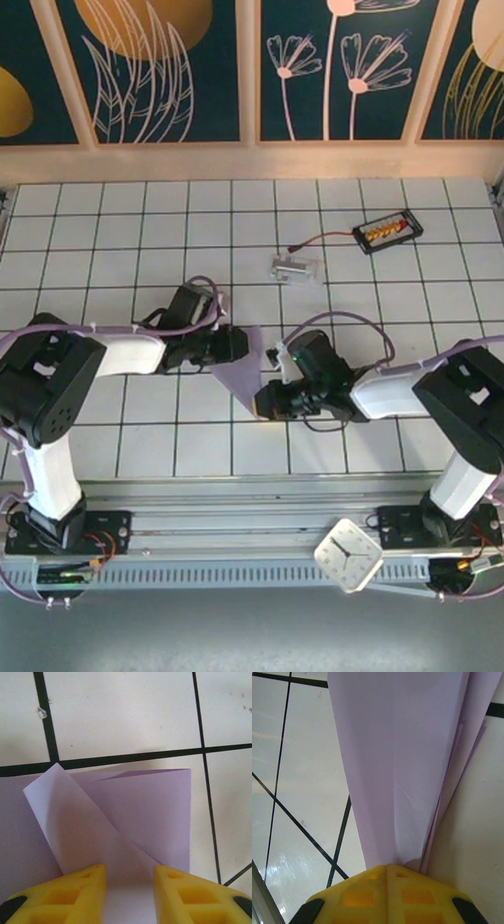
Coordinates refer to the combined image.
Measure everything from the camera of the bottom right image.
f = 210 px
remaining end effector advance to the folded sheet located at 398,766? -> Roughly 0.7 inches.
left/right distance from the fingertips to the folded sheet located at 398,766 -> 0.2 inches right.
quick one: wrist camera frame, up or down for the fingers to point at the folded sheet located at 398,766 -> Up.
